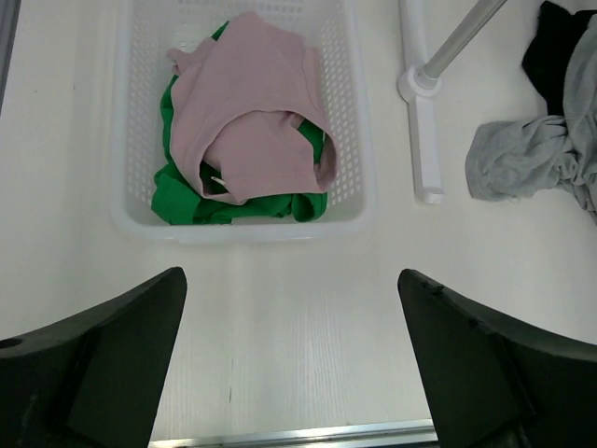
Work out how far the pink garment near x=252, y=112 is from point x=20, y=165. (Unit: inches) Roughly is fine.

11 inches

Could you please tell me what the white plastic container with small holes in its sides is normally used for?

It is normally used for holding and storing items such as laundry.

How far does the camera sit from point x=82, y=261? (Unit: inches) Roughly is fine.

16 inches

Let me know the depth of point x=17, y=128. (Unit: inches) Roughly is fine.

17 inches

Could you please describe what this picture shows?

A robot gripper's two dark fingers are over a white surface with a white basket of pink and green fabric items, a white stand with a metal pole, and a pile of grey and black fabric on the right.

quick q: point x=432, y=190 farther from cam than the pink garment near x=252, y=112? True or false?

true

